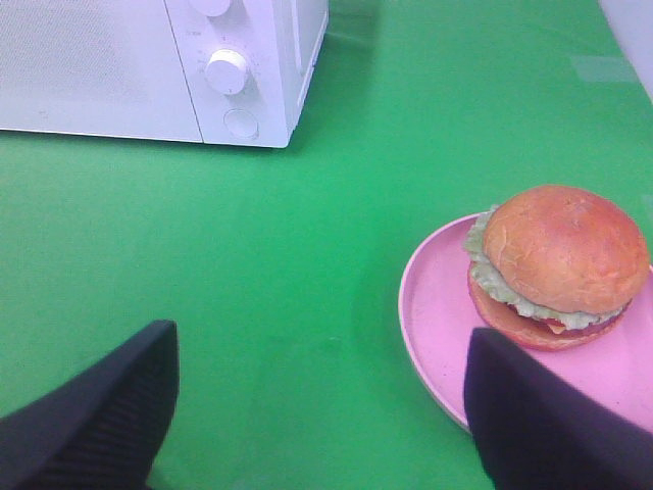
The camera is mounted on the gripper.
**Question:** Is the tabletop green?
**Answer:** Yes, the tabletop is green.

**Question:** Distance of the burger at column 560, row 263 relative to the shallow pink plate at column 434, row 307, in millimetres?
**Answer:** 106 mm

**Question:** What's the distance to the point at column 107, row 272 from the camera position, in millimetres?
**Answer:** 462 mm

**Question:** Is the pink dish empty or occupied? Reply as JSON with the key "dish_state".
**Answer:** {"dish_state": "occupied"}

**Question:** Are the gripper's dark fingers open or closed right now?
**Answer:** The gripper is open, with its two fingers well apart.

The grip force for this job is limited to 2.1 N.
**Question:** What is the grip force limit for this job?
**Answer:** The grip force limit is 2.1 N.

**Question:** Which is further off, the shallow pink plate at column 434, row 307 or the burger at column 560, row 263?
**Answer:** The shallow pink plate

